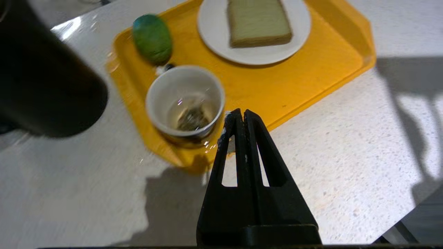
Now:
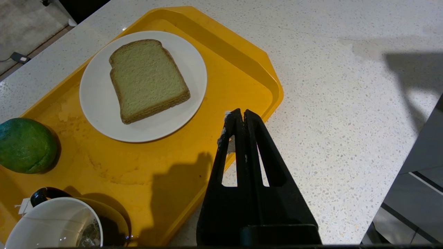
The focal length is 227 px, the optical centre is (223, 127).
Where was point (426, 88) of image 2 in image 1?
out of view
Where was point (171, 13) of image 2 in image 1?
out of view
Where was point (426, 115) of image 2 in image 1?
out of view
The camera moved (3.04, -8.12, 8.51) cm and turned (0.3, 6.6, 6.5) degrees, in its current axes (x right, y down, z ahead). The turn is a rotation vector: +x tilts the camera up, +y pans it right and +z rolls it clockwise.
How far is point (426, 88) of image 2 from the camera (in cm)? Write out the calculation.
Same point in image 1: out of view, so can't triangulate
Depth ~ 37.7 cm
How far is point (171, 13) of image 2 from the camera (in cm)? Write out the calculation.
Same point in image 1: out of view, so can't triangulate
Depth ~ 42.1 cm
